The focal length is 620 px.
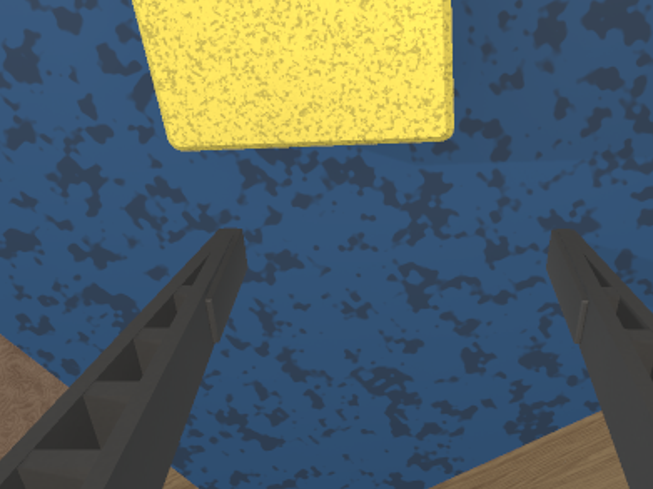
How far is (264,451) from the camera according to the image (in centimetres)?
26.3

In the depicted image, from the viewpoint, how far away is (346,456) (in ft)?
0.84

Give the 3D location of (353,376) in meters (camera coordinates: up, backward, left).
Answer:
(-0.049, -0.234, -0.011)

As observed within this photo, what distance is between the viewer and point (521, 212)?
0.19 metres

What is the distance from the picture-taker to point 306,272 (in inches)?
8.38

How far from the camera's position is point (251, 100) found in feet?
0.48

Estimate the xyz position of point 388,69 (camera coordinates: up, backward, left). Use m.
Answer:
(0.039, -0.136, -0.014)

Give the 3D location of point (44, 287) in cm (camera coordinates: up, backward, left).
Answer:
(-1.5, -23.5, 9.9)

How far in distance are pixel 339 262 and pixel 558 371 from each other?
0.294 ft

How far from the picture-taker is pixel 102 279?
0.23m

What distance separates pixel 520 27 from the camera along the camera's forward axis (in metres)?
0.16

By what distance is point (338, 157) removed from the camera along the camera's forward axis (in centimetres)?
18.9

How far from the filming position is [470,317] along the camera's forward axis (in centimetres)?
21.2
